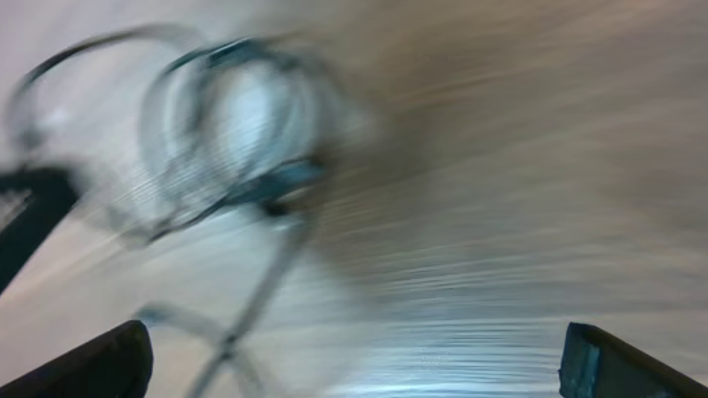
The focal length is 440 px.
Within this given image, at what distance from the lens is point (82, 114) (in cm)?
35.6

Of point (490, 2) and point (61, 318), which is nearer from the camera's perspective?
point (490, 2)

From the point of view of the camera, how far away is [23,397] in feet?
0.206

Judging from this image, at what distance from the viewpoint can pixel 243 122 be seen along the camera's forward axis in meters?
0.249

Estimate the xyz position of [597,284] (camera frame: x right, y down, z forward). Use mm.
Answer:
(89, 31, 157)

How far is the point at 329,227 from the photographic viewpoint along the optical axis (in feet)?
0.738

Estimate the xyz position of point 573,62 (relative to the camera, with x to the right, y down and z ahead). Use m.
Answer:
(0.078, -0.049, 0.151)

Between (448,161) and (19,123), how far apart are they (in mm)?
452

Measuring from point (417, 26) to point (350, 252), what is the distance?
11.1 cm

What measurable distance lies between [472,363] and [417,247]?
5.6 cm

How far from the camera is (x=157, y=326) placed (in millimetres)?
335

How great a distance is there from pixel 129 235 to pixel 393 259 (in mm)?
234

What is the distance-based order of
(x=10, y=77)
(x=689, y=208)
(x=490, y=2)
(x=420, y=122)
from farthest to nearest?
(x=10, y=77)
(x=420, y=122)
(x=490, y=2)
(x=689, y=208)

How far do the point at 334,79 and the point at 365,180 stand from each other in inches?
2.01

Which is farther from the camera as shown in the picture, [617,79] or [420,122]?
[420,122]

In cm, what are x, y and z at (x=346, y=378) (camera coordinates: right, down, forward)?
(-0.4, 9.5, 23.4)

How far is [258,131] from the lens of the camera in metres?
0.244

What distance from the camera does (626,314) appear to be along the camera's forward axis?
0.153 m

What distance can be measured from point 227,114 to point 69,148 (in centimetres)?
21.0

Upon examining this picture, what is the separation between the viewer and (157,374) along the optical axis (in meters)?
0.347

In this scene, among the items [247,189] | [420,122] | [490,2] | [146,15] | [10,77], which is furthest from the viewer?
[10,77]

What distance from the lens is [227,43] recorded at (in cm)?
24.8

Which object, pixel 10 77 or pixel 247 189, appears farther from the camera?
pixel 10 77
